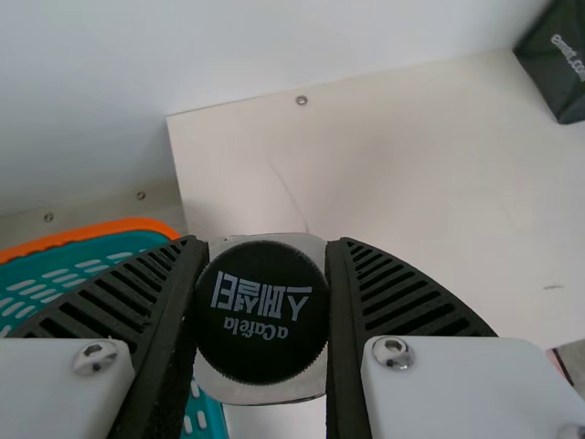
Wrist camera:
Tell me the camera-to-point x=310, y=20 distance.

approximately 37.2 cm

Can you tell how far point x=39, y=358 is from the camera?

approximately 6.5 cm

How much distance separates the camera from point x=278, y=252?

approximately 10.1 cm

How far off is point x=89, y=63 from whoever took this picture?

approximately 34.3 cm

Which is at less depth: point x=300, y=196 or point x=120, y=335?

point x=120, y=335

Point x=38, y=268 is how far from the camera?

approximately 35.7 cm

